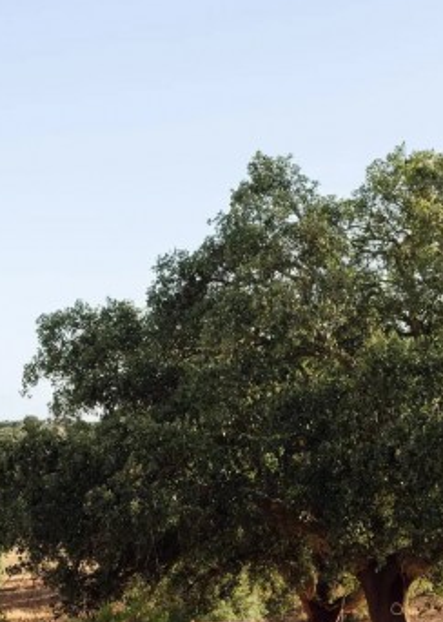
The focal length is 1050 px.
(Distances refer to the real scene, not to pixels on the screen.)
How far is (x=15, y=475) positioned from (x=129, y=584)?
242 centimetres

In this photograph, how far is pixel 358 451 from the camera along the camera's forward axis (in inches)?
460

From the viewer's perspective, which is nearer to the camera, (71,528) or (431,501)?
(431,501)

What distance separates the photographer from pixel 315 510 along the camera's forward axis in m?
12.8

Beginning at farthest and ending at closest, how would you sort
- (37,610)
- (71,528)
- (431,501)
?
1. (37,610)
2. (71,528)
3. (431,501)

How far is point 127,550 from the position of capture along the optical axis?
1409 centimetres

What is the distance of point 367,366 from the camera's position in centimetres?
1186

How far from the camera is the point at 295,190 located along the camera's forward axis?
14.6 m

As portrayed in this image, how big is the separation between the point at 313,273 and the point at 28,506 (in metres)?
4.68

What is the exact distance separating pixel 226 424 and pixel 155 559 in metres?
3.00

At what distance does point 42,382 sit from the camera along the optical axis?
603 inches

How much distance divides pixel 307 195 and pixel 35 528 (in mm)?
5729

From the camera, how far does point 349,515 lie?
12.1 meters

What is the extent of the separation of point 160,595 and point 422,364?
20.6 feet

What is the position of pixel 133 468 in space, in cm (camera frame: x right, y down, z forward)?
(-106, 189, 1260)

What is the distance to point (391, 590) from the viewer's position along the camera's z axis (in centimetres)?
1429

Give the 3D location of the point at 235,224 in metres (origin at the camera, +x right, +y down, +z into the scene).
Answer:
(0.19, -1.15, 14.25)

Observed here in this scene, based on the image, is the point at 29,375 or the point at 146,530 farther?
the point at 29,375

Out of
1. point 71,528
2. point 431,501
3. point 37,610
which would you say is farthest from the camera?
point 37,610

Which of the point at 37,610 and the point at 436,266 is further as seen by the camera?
the point at 37,610

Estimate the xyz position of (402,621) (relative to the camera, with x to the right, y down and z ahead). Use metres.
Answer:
(2.46, 4.23, 13.99)

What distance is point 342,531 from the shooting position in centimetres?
1232

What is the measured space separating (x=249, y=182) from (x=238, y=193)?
247 millimetres
